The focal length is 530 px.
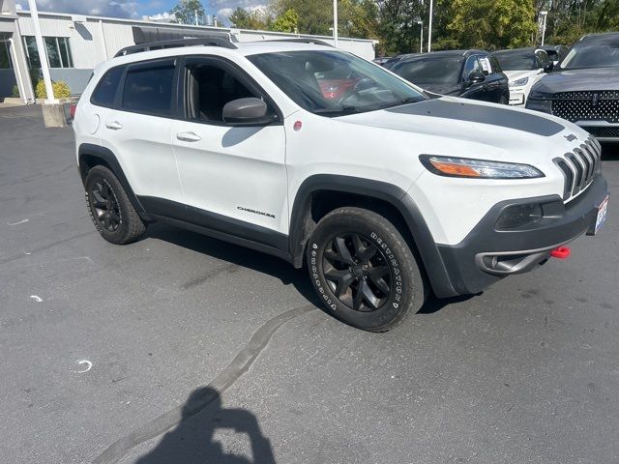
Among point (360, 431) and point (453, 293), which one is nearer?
point (360, 431)

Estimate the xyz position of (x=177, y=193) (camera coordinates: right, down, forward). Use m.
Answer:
(-1.07, -0.31, 4.26)

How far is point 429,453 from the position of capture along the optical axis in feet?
7.79

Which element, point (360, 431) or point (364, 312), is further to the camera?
point (364, 312)

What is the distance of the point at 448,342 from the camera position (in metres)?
3.23

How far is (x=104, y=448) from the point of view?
2506 mm

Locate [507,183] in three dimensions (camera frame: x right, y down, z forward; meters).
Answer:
(1.02, -0.25, 2.71)

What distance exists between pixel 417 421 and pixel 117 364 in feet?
5.90

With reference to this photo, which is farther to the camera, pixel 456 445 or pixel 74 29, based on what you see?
pixel 74 29

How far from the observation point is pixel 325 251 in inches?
134

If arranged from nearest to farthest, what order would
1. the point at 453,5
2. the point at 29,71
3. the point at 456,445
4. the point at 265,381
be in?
the point at 456,445
the point at 265,381
the point at 29,71
the point at 453,5

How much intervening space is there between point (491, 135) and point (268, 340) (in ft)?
6.01

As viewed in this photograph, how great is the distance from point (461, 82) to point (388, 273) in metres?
5.88

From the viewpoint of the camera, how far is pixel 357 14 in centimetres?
4931

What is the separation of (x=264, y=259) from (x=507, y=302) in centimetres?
206

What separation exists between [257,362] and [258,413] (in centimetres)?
47

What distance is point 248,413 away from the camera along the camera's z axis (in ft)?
8.85

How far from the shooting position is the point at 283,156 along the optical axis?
338 centimetres

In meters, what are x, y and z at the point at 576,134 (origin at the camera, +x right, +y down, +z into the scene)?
(1.77, -0.64, 3.50)

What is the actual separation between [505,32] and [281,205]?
130 ft

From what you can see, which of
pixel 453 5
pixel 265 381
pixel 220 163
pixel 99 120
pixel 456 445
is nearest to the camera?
pixel 456 445

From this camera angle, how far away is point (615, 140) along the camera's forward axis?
6867mm

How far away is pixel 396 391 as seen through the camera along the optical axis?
2814 mm
